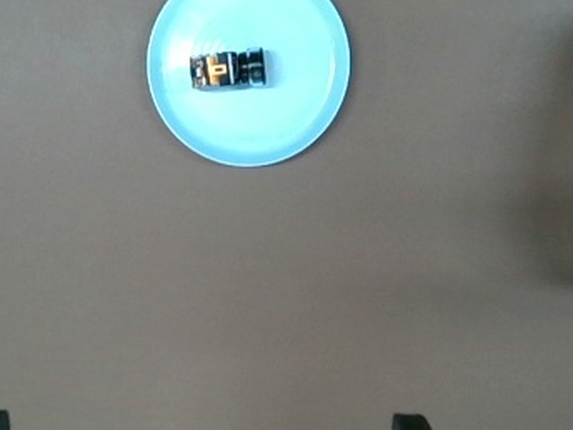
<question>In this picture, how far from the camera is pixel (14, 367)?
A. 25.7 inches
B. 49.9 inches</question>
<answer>A</answer>
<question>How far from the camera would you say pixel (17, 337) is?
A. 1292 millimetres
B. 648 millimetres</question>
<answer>B</answer>
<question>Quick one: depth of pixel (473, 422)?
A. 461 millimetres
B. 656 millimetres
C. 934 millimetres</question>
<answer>B</answer>
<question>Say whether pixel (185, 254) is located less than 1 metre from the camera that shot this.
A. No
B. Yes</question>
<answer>B</answer>
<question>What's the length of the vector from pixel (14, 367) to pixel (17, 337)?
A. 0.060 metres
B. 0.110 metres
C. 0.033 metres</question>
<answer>C</answer>
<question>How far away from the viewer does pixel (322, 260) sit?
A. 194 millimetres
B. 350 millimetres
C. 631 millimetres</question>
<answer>C</answer>
